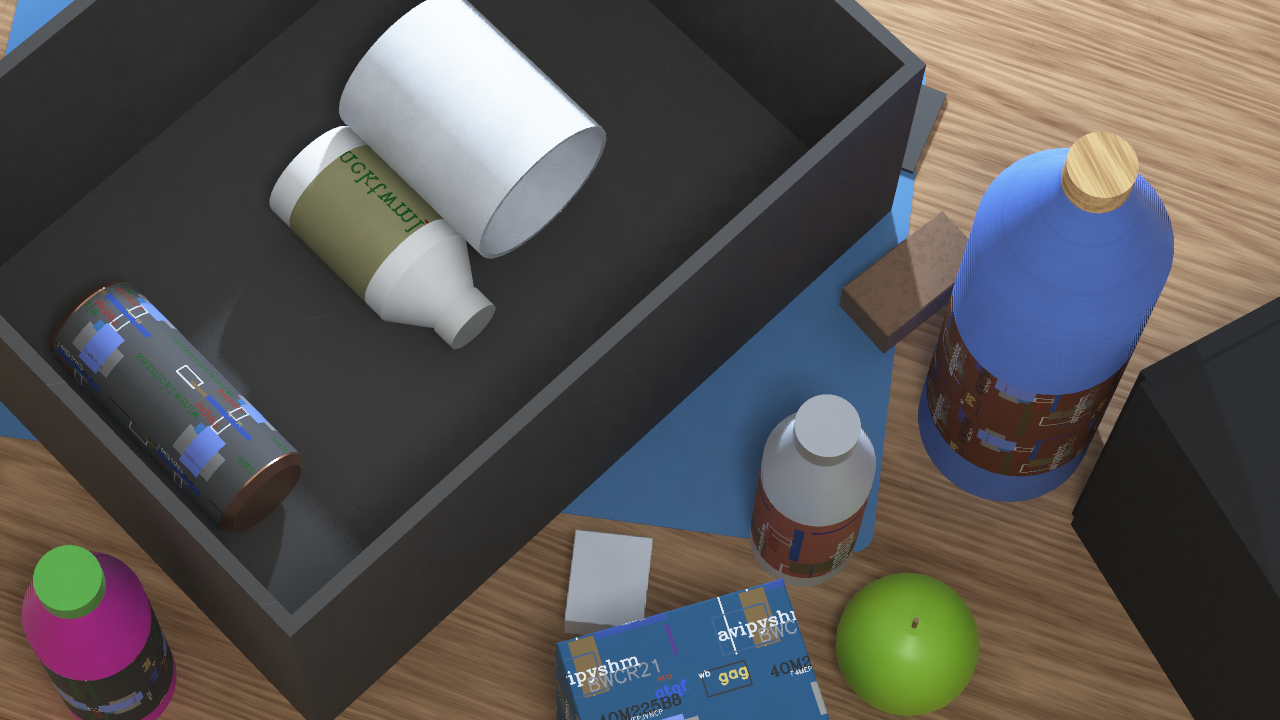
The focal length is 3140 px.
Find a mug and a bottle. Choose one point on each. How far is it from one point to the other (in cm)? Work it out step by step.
Mug: at (471, 125), depth: about 152.0 cm
Bottle: at (381, 237), depth: about 155.0 cm
Gap across the image: about 7.0 cm
Depth gap = 155.0 - 152.0 = 3.0 cm
Total distance = sqrt(gap across the image^2 + depth gap^2) = sqrt(7.0^2 + 3.0^2) = 7.6 cm
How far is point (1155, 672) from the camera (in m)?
1.54
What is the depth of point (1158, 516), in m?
1.44
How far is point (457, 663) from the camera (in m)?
1.54
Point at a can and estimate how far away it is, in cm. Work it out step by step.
Pixel: (176, 406)
Edges: (75, 303), (275, 507)
Size in pixels = sqrt((275 - 75)^2 + (507 - 303)^2) = 286 px
True size: about 14.0 cm
Distance = focal length * true size / size in pixels = 3140 * 14.0 / 286 = 153.7 cm
